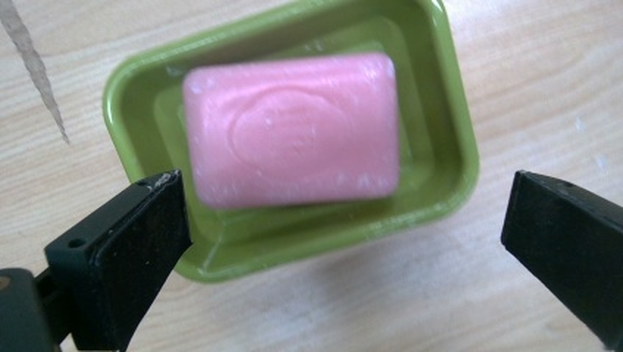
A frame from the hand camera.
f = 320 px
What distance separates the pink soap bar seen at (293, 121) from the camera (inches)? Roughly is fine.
Roughly 4 inches from the viewpoint.
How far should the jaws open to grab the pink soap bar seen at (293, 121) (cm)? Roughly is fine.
5 centimeters
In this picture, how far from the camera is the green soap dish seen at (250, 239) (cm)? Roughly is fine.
Roughly 14 centimeters from the viewpoint.
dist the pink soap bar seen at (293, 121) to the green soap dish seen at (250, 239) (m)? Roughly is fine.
0.06 meters
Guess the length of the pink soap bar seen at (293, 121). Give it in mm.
It comes to about 71 millimeters.
